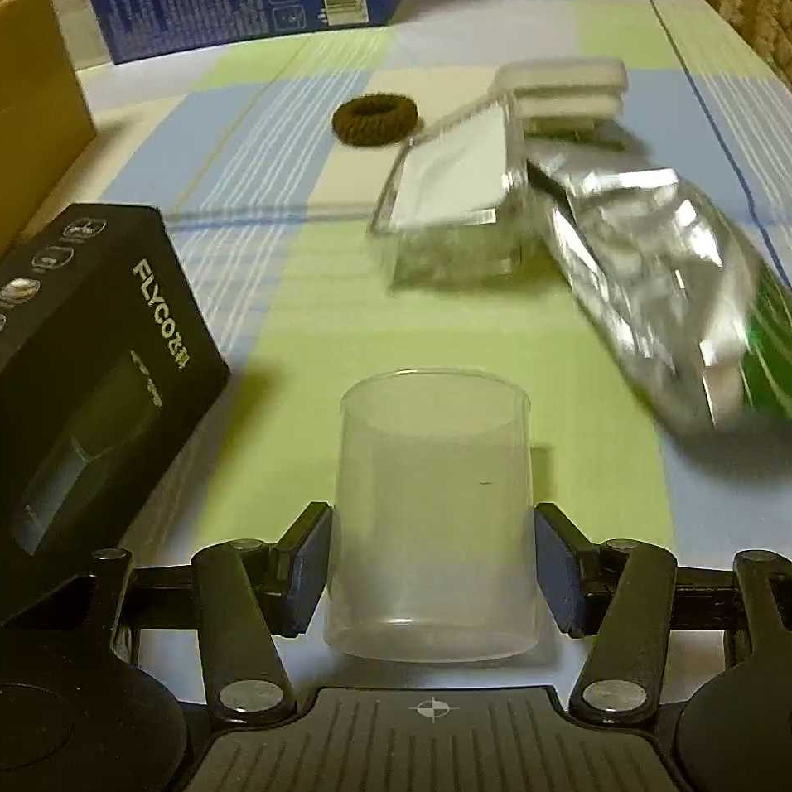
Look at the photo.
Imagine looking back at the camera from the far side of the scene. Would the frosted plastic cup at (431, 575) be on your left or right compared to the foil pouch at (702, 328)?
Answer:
right
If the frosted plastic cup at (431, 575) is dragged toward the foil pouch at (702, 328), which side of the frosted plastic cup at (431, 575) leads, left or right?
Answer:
right
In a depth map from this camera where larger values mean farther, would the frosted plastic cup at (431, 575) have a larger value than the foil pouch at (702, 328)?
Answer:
no
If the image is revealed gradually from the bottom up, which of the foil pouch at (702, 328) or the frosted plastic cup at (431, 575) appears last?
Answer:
the foil pouch
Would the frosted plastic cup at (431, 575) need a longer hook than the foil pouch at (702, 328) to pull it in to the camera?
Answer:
no
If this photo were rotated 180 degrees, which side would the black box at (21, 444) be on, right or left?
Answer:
right
